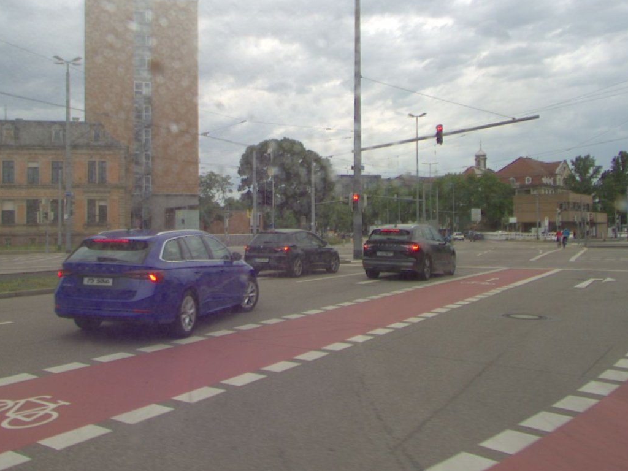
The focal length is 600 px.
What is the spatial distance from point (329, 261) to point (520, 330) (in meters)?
10.8

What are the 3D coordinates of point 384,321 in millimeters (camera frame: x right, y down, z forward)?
(1136, 1369, 10390)

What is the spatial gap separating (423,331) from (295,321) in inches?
80.4

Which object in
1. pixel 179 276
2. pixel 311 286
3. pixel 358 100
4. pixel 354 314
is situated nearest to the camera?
pixel 179 276

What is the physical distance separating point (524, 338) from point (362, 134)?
2269 cm

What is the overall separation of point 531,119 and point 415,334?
68.3ft

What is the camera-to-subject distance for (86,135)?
64.8m

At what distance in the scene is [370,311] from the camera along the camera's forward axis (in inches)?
451

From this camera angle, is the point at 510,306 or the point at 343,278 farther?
the point at 343,278

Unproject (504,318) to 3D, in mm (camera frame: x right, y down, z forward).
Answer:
(3197, 1362, 10945)

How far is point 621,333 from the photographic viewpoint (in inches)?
382

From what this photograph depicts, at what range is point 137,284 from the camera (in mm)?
7383

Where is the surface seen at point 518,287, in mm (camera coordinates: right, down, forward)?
(5228, 1303, 16691)

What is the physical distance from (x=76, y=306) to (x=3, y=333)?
1.51 metres

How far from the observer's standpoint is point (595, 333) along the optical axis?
9.61m

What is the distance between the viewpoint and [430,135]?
2893cm

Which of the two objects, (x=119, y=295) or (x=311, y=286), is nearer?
(x=119, y=295)

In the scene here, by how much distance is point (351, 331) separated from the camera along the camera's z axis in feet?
30.4

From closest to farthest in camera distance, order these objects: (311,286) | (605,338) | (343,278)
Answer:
(605,338) < (311,286) < (343,278)

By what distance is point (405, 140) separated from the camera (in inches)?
1167

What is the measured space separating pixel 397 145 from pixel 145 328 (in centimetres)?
2266

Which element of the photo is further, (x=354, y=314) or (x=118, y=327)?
(x=354, y=314)

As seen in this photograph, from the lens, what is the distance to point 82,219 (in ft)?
208
